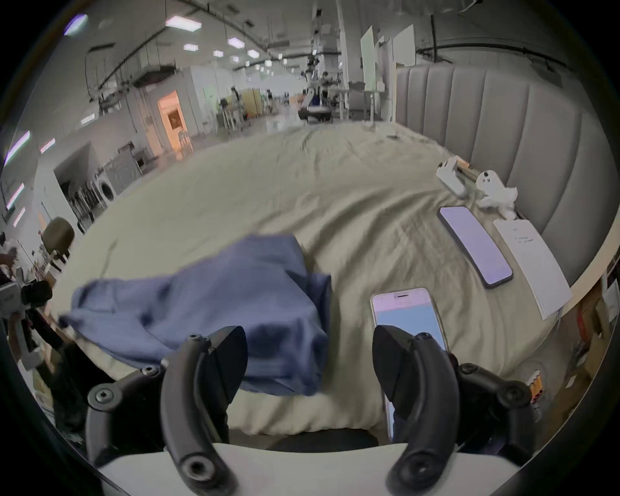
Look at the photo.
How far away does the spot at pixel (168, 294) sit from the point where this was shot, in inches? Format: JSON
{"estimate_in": 8.7}

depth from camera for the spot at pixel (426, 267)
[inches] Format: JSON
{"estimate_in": 8.0}

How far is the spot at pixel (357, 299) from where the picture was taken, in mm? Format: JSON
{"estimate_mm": 191}

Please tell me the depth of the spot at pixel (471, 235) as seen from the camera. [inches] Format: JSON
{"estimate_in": 8.6}

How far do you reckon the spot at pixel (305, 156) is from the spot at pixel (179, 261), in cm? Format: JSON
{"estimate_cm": 42.9}

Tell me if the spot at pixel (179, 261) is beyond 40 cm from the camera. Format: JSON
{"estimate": false}

